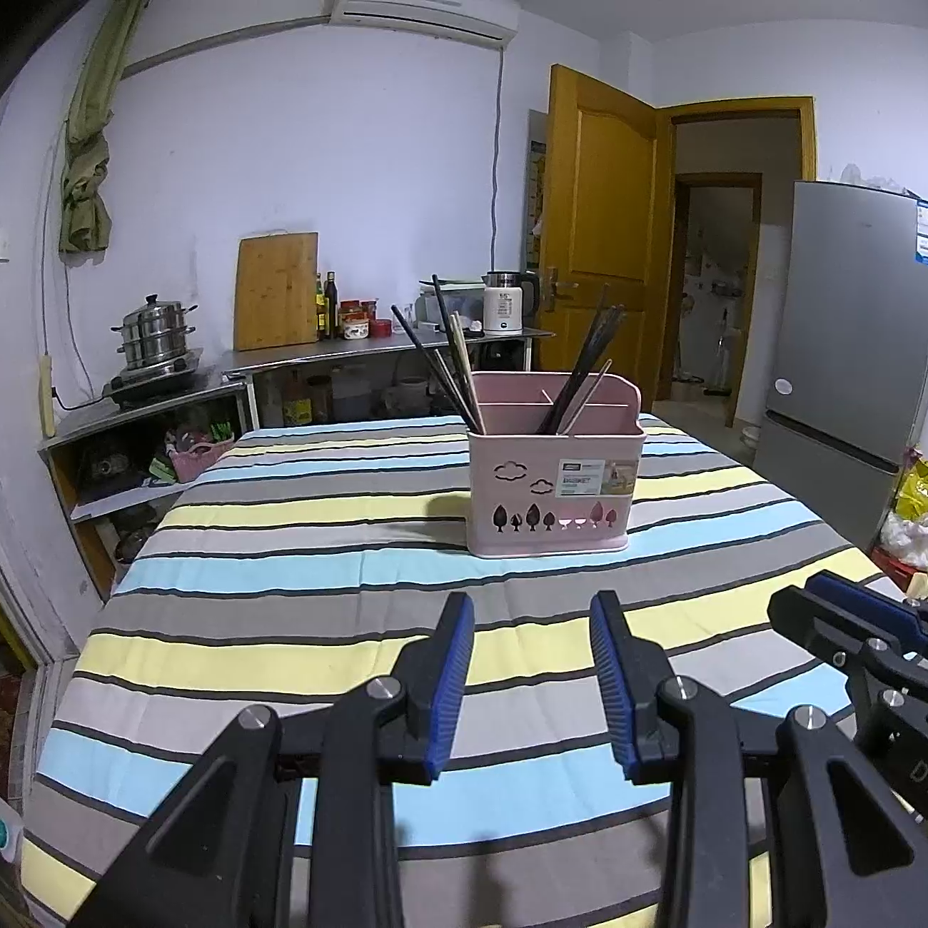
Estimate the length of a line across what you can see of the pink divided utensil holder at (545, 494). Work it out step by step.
Physical span ~ 13.9 cm
Edges: (470, 464), (638, 467)
Span in the image = sqrt((638 - 470)**2 + (467 - 464)**2) = 168 px
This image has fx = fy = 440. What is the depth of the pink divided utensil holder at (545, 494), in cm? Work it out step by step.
Depth = focal length * physical span / span in the image = 440 * 13.9 / 168 = 36.4 cm
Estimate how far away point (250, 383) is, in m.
1.062
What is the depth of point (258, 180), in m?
1.096
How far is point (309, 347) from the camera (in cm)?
131.7
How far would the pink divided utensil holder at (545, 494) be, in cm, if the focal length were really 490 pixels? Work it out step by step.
Depth = focal length * physical span / span in the image = 490 * 13.9 / 168 = 40.5 cm
